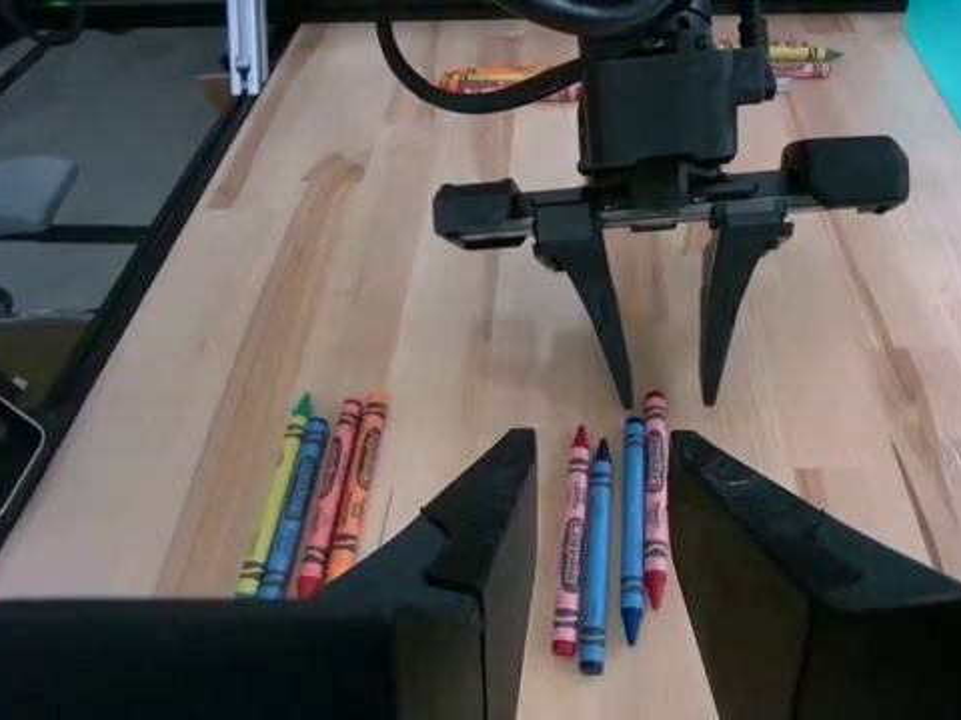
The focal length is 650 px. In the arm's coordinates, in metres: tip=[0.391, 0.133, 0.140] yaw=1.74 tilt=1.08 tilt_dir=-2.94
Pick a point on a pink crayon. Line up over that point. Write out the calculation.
Pink crayon: pixel (577, 467)
Where the gripper would land: (612, 692)
Gap right in the picture ~ -0.009 m
Gap up in the picture ~ 0.082 m
Picture right, in the arm's axes = (cos(yaw), sin(yaw)) = (cos(1.74), sin(1.74)) = (-0.168, 0.986)
Picture up, in the arm's axes = (-sin(yaw), cos(yaw)) = (-0.986, -0.168)
Move = gap right * picture right + gap up * picture up = -0.009 * (-0.168, 0.986) + 0.082 * (-0.986, -0.168) = (-0.079, -0.023) m
Target = tip + move = (0.391, 0.133) + (-0.079, -0.023) = (0.312, 0.110) m
Distance to move = sqrt((-0.079)**2 + (-0.023)**2) = 0.082 m
Already lined up (within 0.02 m)? 0.082 >= 0.02, so no
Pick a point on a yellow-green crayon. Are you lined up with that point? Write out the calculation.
Yellow-green crayon: pixel (257, 561)
Where the gripper would land: (612, 692)
Gap right in the picture ~ -0.130 m
Gap up in the picture ~ 0.043 m
Picture right, in the arm's axes = (cos(yaw), sin(yaw)) = (cos(1.74), sin(1.74)) = (-0.168, 0.986)
Picture up, in the arm's axes = (-sin(yaw), cos(yaw)) = (-0.986, -0.168)
Move = gap right * picture right + gap up * picture up = -0.130 * (-0.168, 0.986) + 0.043 * (-0.986, -0.168) = (-0.021, -0.135) m
Target = tip + move = (0.391, 0.133) + (-0.021, -0.135) = (0.370, -0.002) m
Distance to move = sqrt((-0.021)**2 + (-0.135)**2) = 0.137 m
Lined up (within 0.02 m)? 0.137 >= 0.02, so no
